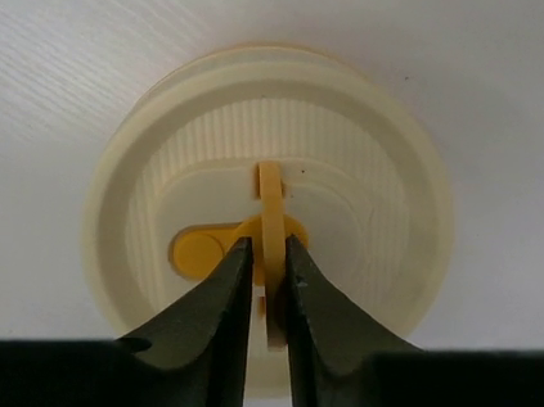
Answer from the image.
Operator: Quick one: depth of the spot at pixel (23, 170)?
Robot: 8.6 in.
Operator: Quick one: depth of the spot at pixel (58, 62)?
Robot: 7.9 in.
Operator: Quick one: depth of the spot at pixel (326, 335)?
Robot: 3.2 in.
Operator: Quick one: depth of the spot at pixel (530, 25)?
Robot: 7.7 in.
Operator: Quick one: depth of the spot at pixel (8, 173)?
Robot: 8.6 in.
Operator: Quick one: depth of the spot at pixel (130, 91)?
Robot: 8.1 in.
